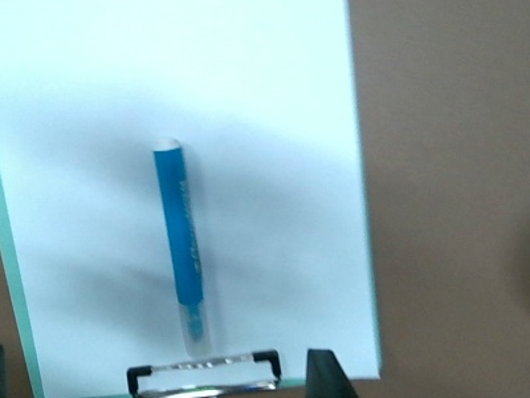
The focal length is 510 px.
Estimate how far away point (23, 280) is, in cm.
31.7
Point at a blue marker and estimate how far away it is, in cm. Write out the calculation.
Position in the image: (168, 155)
Opposite edges: (165, 139), (201, 354)
Size in the image = sqrt((201 - 165)^2 + (354 - 139)^2) = 218 px
True size: about 13.4 cm
Distance from the camera = focal length * true size / size in the image = 510 * 13.4 / 218 = 31.3 cm
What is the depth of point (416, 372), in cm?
31.9
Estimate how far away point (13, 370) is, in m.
0.329
